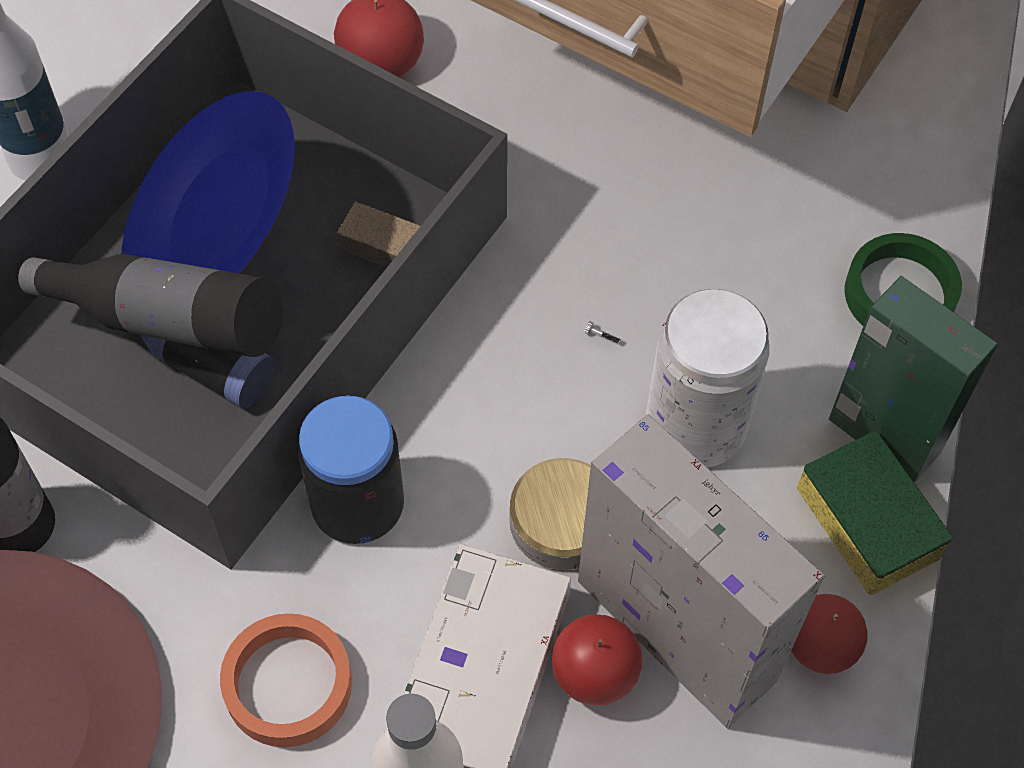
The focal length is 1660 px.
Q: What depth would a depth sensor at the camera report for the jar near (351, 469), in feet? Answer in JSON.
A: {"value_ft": 4.0}
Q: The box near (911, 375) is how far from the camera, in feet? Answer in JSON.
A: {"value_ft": 4.1}
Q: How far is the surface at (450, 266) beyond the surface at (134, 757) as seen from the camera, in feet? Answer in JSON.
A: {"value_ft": 0.6}
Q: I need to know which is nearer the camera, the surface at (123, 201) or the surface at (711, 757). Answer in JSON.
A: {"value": "surface at (711, 757)"}
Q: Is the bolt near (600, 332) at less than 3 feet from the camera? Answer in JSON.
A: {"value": false}
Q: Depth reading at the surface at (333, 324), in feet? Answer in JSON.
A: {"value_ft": 4.6}
